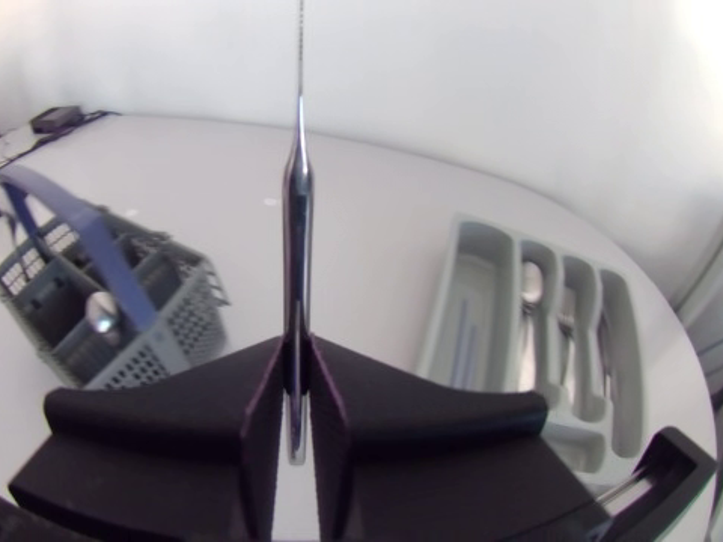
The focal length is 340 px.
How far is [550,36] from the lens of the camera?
42.6 cm

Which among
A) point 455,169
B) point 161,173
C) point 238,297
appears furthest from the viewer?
point 455,169

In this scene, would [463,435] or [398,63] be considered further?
[398,63]

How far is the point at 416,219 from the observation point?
1.657ft

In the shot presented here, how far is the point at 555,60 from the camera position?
45.3cm

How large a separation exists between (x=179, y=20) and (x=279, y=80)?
1.010 feet

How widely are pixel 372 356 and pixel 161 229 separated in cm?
34.9

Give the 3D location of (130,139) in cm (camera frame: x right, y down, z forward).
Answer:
(-55.6, -32.5, 65.4)

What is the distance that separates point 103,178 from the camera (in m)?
0.52

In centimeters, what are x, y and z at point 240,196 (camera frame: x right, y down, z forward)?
(-19.0, -11.8, 50.8)

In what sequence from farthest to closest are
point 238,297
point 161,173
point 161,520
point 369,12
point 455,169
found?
point 455,169, point 161,173, point 369,12, point 238,297, point 161,520

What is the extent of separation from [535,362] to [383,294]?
0.650 ft

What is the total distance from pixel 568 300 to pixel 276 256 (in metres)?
0.40

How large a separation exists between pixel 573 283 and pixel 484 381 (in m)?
0.21

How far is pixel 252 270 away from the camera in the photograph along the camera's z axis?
1.320 feet

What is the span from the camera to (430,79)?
21.92 inches

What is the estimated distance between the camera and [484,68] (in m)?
0.51

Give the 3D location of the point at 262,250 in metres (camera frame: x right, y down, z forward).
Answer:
(-0.127, -0.026, 0.429)

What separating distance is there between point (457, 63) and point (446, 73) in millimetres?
28

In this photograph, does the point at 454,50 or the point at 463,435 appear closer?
the point at 463,435

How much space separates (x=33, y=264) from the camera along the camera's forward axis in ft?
0.83

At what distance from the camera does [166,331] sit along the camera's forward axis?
21.5 centimetres
